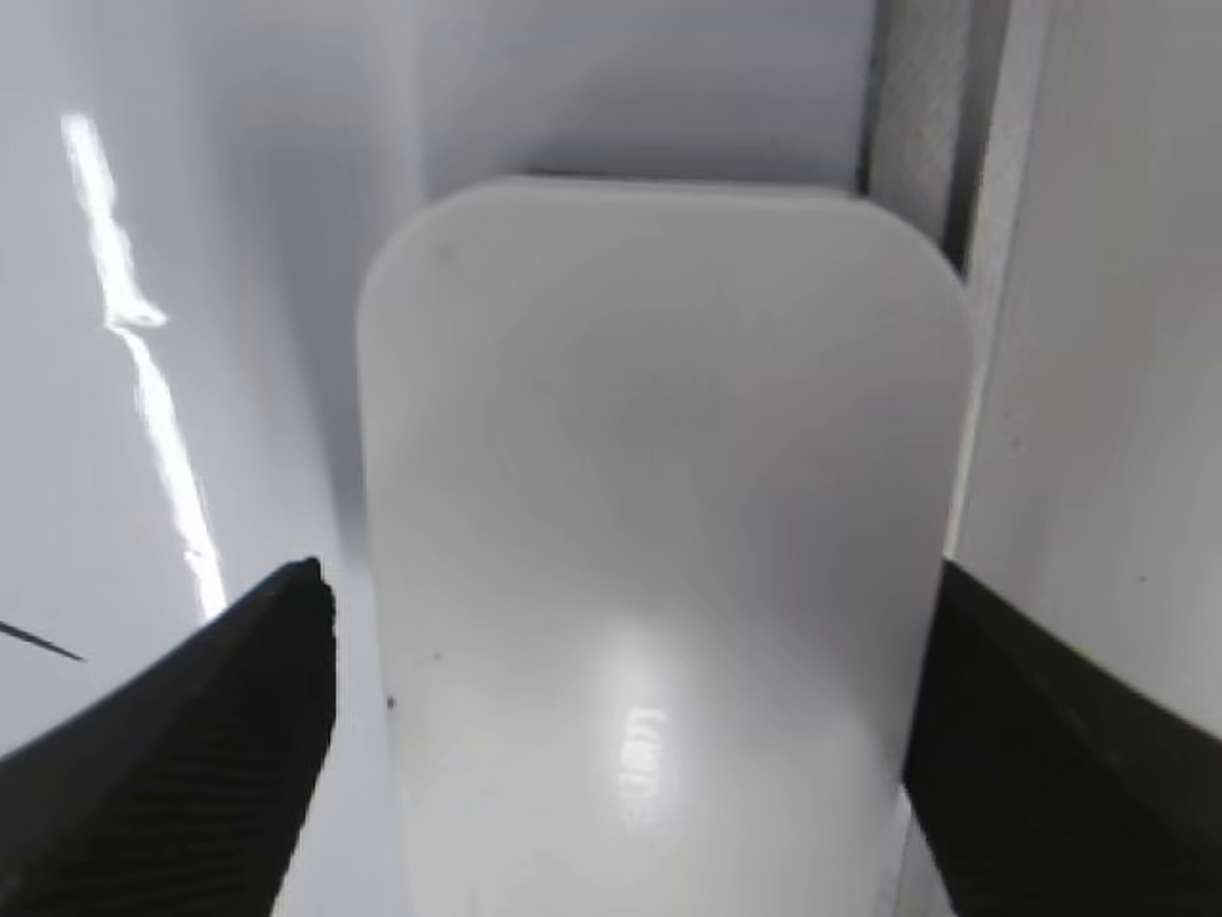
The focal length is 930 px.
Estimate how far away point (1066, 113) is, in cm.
11.5
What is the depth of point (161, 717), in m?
0.082
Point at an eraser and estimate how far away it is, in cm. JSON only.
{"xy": [659, 518], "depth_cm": 9.8}
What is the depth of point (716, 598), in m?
0.101
